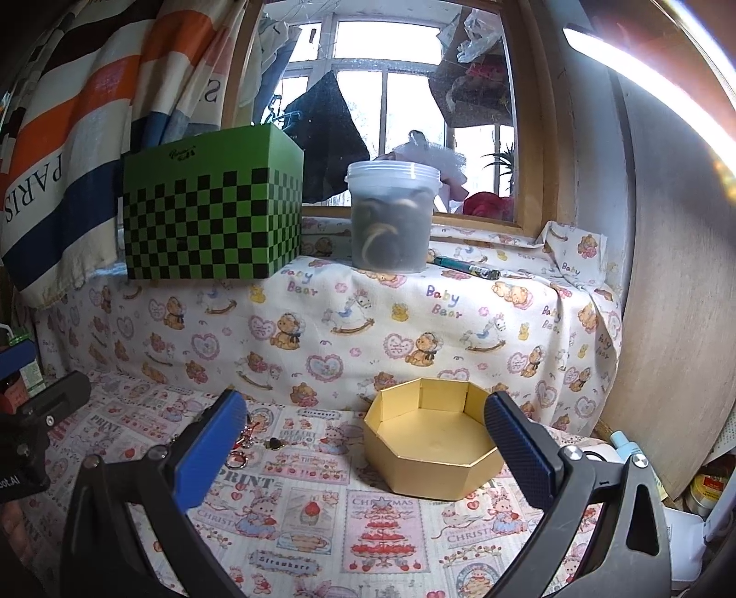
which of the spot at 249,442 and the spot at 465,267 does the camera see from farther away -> spot at 465,267
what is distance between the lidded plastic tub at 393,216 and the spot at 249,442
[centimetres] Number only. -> 24.5
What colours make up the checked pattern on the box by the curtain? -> The checked pattern is green and black.
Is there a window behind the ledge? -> Yes, there is.
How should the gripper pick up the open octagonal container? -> Grip one side wall gently, without crushing it.
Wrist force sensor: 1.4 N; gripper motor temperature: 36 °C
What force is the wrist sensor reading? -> The wrist force sensor reads 1.4 N.
